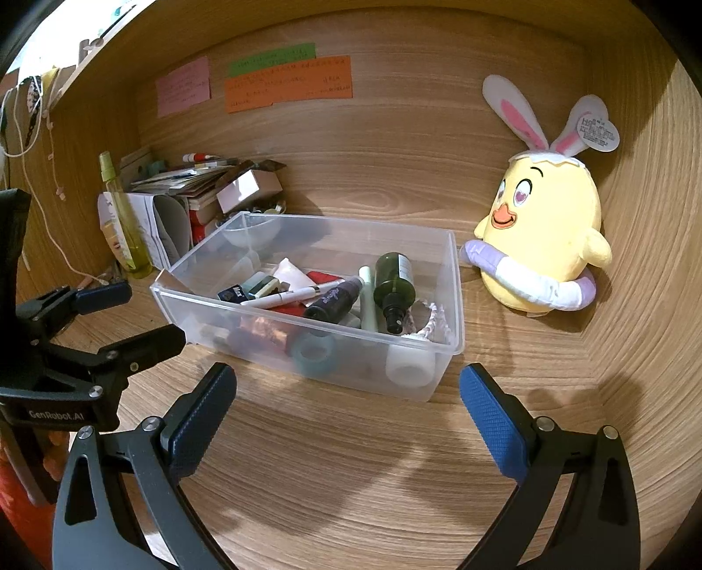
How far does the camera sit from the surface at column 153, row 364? Approximately 11.3 cm.
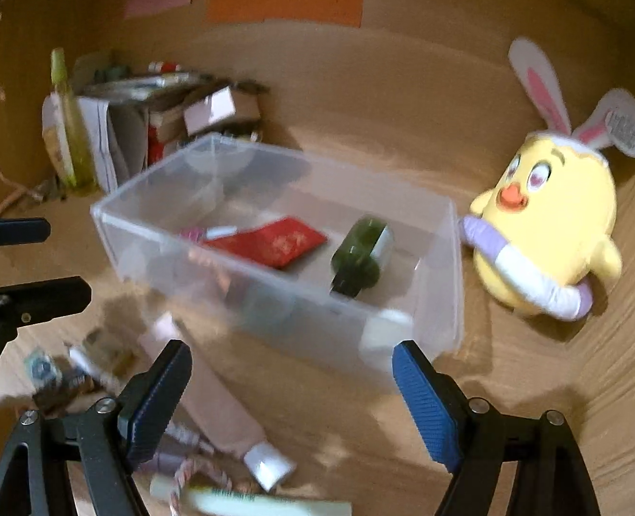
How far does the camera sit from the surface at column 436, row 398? Approximately 7.5 cm.
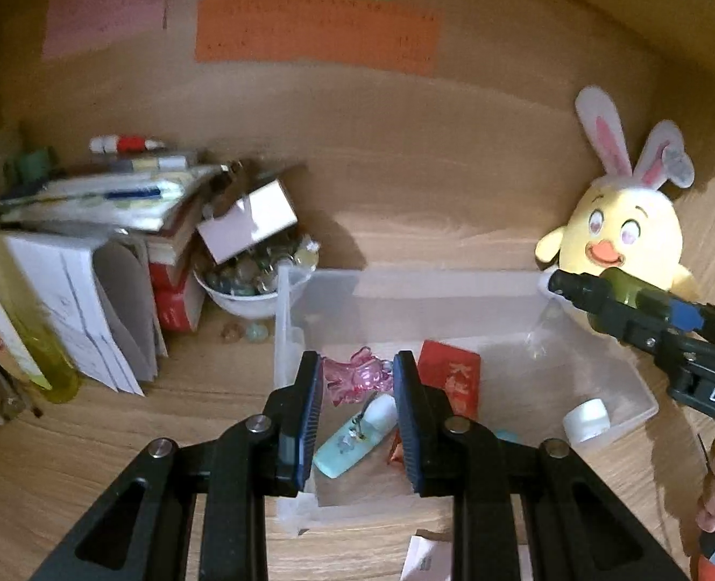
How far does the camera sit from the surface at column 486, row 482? Approximately 5.7 cm.
